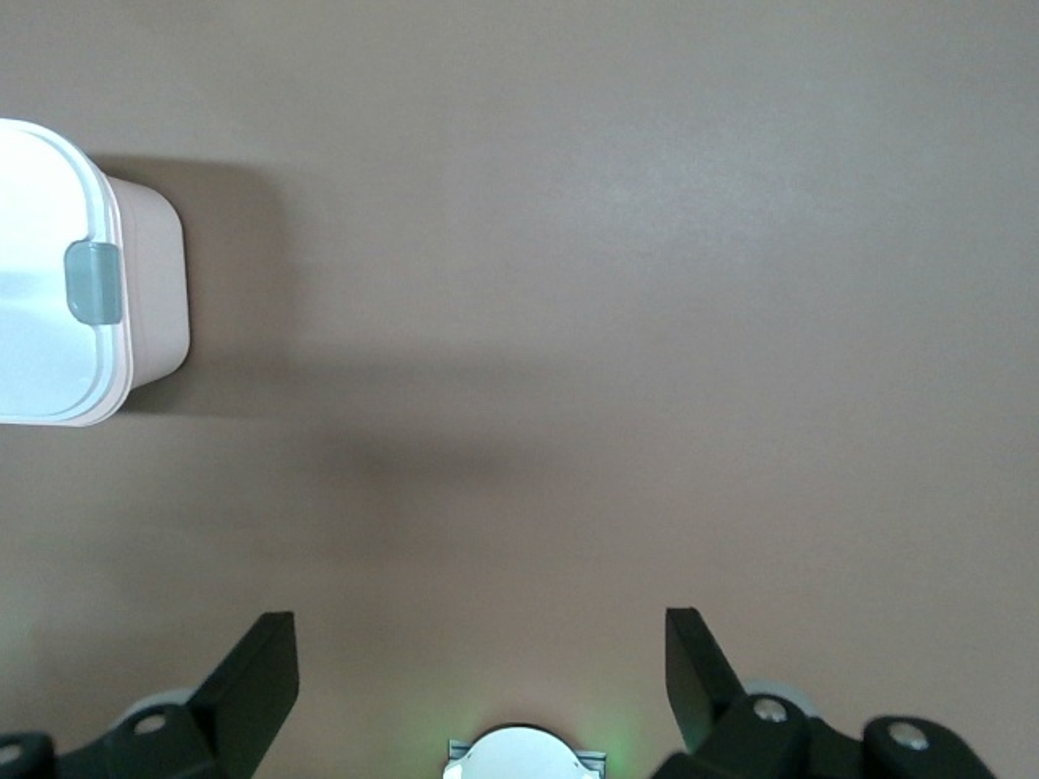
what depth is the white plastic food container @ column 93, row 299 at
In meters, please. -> 0.50
